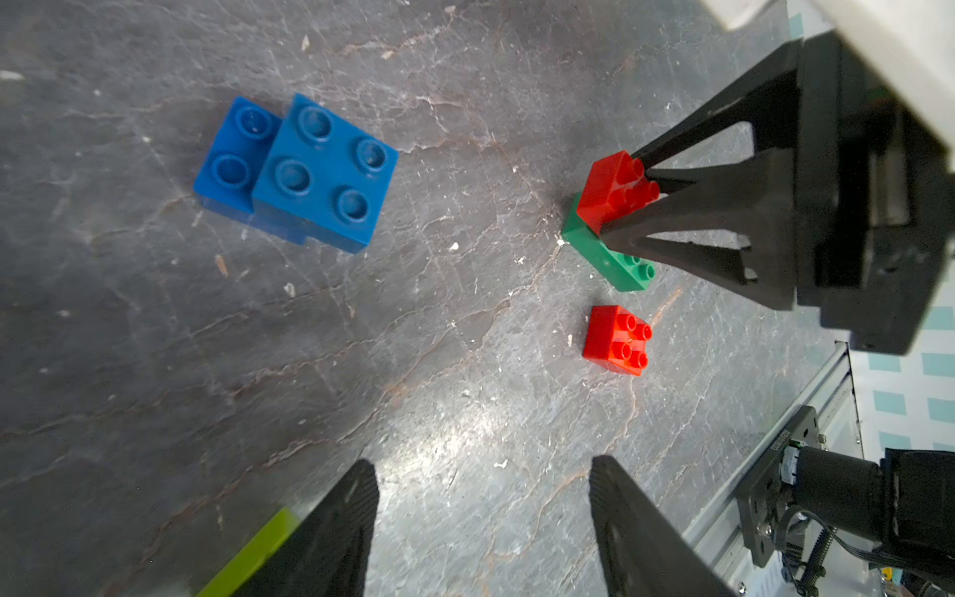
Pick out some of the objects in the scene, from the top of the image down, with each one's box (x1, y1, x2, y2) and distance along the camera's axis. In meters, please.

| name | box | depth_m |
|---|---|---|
| blue toy brick | [252, 95, 398, 253] | 0.096 |
| blue toy brick | [193, 97, 306, 244] | 0.095 |
| lime green toy brick | [196, 508, 300, 597] | 0.114 |

